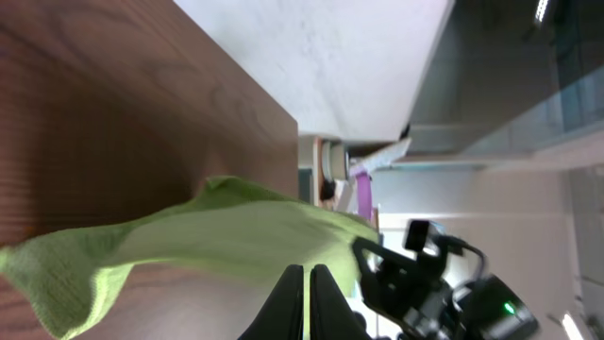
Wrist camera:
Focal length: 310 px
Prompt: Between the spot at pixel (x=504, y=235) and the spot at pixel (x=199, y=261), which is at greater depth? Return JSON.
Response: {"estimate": "spot at pixel (x=504, y=235)"}

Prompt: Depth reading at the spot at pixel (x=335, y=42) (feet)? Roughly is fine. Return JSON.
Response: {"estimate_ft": 2}

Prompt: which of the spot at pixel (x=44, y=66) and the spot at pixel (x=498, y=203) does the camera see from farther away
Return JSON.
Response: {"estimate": "spot at pixel (x=498, y=203)"}

